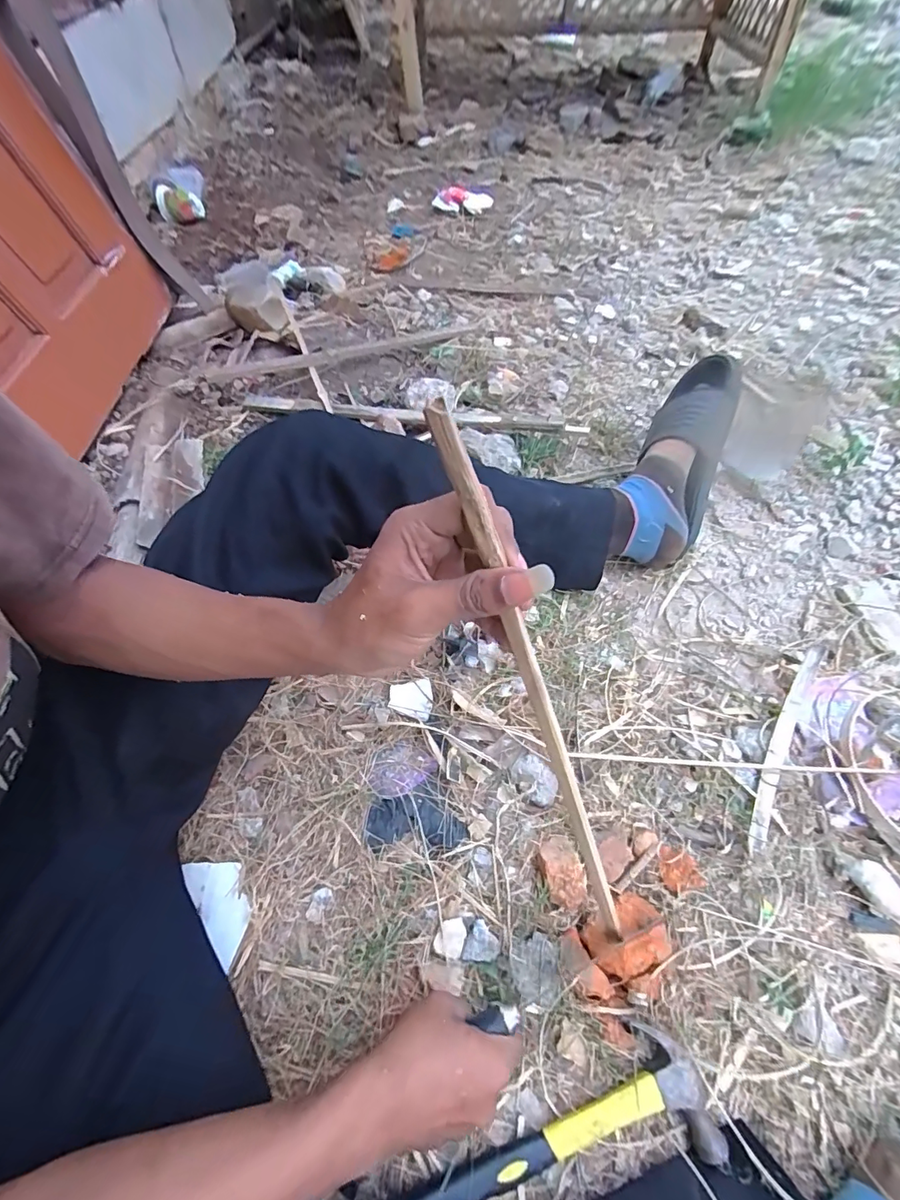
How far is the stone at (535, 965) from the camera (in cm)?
39.5
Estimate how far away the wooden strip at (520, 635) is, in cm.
27.6
